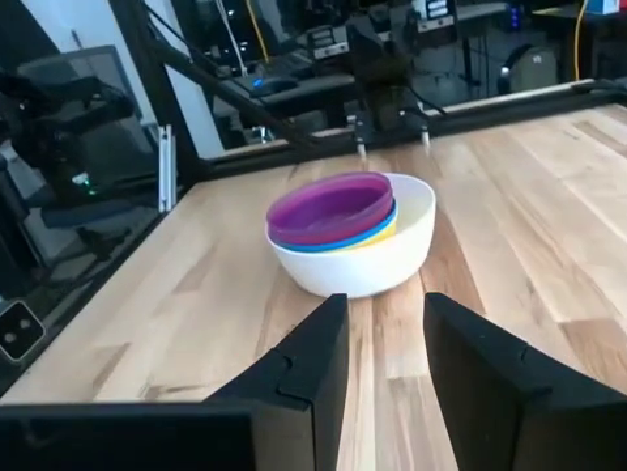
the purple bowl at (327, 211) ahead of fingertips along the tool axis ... 32.7 centimetres
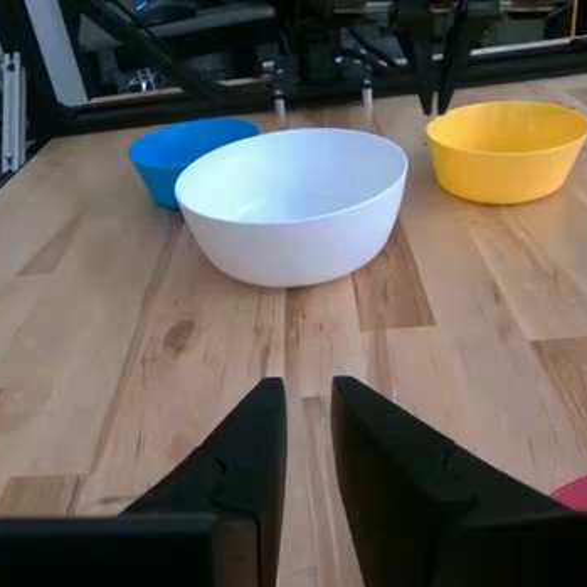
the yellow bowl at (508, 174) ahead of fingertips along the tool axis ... 29.8 centimetres
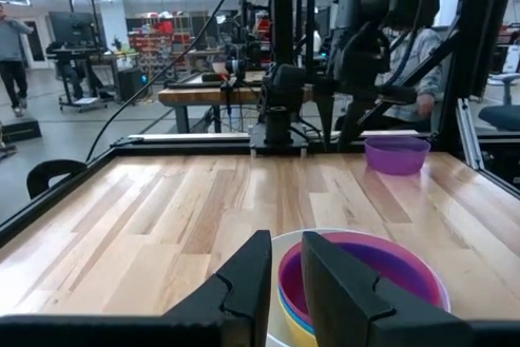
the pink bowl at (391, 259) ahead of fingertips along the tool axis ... 17.4 centimetres
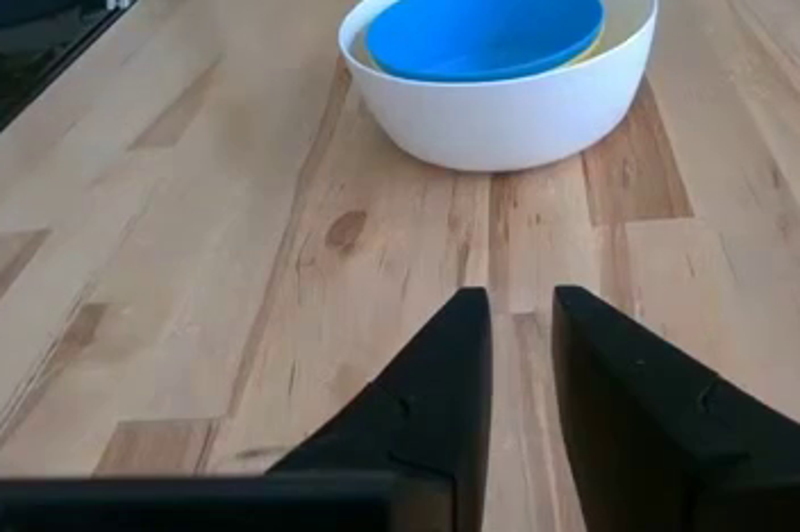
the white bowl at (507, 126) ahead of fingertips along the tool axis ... 21.7 centimetres
